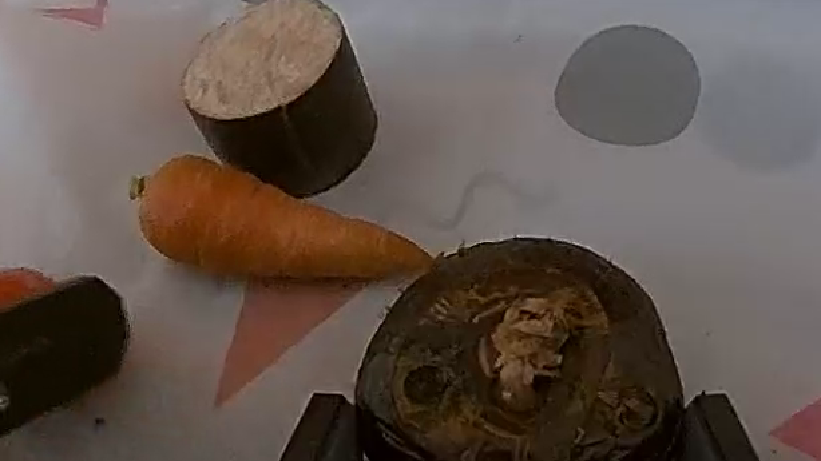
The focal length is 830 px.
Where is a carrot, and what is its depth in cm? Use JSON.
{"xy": [211, 218], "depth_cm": 14.4}
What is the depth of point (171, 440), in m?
0.130
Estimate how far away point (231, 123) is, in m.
0.148
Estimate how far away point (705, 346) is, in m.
0.134
